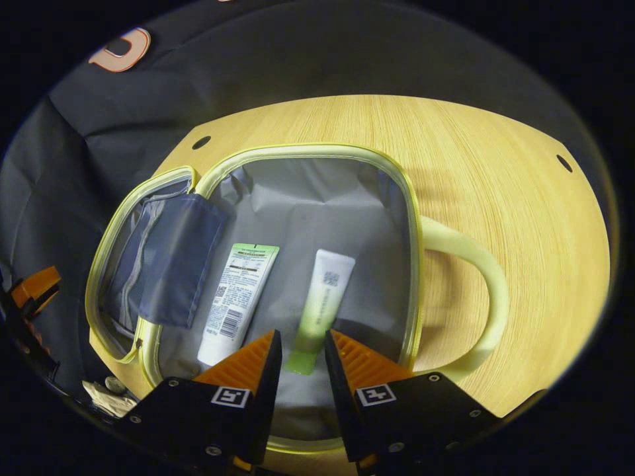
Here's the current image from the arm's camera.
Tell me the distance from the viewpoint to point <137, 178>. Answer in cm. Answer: 57.2 centimetres
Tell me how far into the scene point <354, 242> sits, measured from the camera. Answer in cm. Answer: 19.0 centimetres
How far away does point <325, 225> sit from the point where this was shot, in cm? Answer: 20.5 centimetres
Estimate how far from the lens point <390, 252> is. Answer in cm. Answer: 17.7 centimetres
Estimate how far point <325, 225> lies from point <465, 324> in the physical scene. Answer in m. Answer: 0.170 metres
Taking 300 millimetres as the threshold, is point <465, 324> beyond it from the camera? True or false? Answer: false
